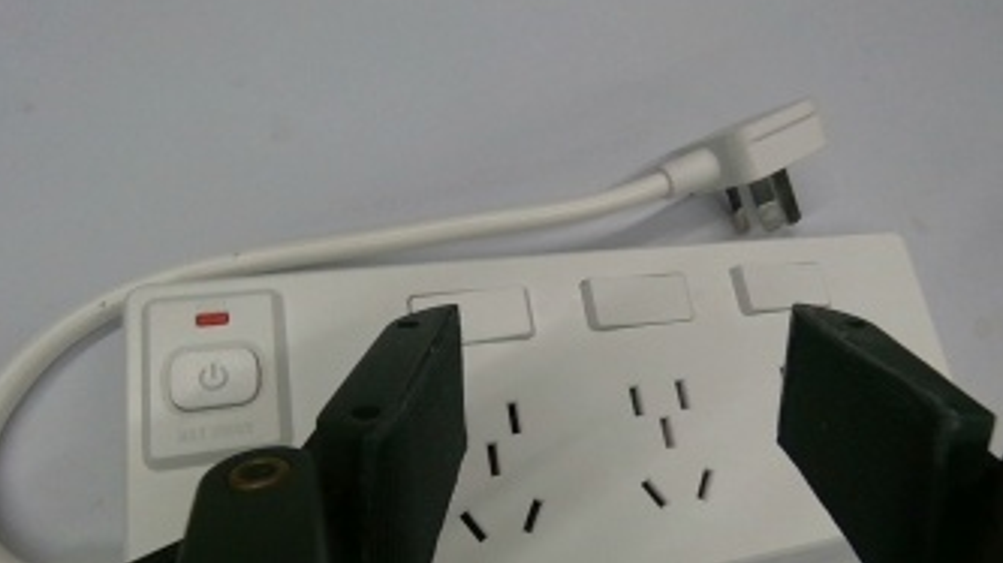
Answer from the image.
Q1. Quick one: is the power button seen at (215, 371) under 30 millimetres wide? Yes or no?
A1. yes

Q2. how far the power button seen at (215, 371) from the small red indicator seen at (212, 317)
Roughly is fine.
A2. 13 millimetres

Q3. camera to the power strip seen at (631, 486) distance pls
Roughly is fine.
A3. 155 millimetres

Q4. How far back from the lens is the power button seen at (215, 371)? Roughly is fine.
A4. 142 millimetres

